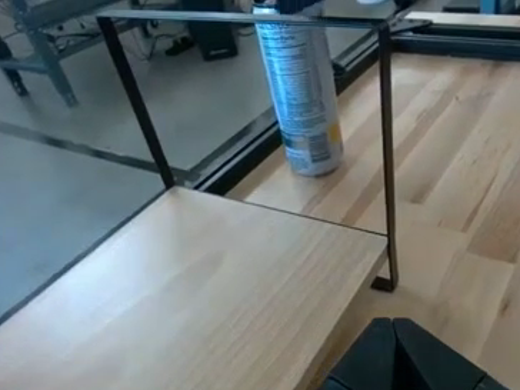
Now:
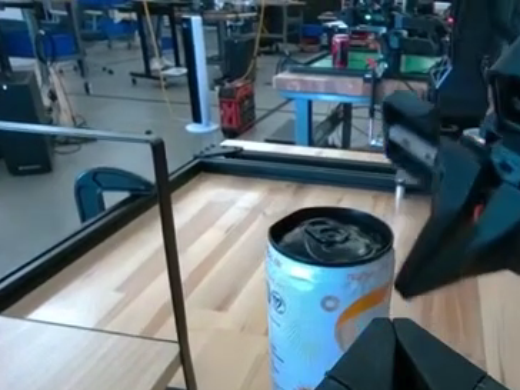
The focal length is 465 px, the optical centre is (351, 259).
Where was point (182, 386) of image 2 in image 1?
[386, 276]
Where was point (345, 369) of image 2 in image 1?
on the gripper
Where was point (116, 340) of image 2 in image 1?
[329, 229]
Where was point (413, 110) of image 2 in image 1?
moved
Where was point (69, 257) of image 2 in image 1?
[274, 144]
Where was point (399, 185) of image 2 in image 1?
out of view
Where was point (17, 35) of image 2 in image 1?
out of view
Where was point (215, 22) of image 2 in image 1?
out of view
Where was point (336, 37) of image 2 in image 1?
out of view
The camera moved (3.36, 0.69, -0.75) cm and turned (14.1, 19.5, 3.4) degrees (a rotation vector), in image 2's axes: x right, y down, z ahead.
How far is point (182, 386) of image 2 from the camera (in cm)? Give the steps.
Match in image 1: (386, 276)
Lens distortion: small
Without the rotation = (386, 276) rotated by (-14.1, -19.5, -3.4) degrees = (227, 400)
Shift in x = 227 - 182 = 45 px
Pixels from centre = 227 - 351 = -124 px
Depth = (focal length * move right - pixels from centre * move ahead) / shift = (465 * 3.36 - (-124) * (-0.75)) / 45 = (1562.4 - 93) / 45 = 1469.4 / 45 = 32.7 cm
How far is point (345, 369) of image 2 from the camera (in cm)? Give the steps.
Match in image 1: it moves with the camera, so can't triangulate
Depth by eye ≈ 7.8 cm
